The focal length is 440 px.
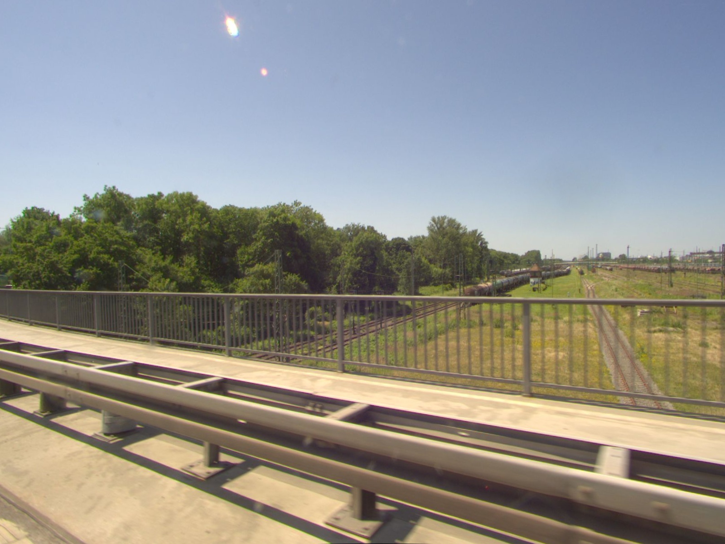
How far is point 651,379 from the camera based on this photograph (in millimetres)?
37566

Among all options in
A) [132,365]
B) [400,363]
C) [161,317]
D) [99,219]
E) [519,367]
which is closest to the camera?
[132,365]

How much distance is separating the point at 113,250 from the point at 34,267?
10.8m

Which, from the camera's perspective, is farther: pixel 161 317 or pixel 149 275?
pixel 149 275

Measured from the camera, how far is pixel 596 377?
37355 millimetres

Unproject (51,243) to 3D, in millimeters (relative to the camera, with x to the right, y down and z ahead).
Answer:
(-39728, -3451, 58110)

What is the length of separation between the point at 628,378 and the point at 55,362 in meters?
43.7

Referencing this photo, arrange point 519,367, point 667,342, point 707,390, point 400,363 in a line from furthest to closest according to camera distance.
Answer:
point 667,342
point 400,363
point 519,367
point 707,390

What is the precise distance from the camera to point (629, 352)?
49551 millimetres

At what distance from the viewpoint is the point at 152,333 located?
867 cm

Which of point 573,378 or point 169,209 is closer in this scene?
point 573,378

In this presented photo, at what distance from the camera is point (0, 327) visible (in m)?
12.9

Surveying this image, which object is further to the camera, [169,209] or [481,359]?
[169,209]

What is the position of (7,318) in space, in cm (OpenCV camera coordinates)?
(-1200, 154, 1539)

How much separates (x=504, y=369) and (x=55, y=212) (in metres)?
75.1

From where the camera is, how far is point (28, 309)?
13.4 meters

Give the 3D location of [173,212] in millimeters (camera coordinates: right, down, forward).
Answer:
(-33334, -10053, 79727)

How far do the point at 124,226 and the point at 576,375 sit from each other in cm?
6271

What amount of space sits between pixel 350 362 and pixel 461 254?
115 ft

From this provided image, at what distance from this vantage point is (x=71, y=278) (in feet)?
184

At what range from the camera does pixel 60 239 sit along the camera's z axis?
5870 cm

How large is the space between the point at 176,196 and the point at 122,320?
7758cm

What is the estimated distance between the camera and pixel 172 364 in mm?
6860
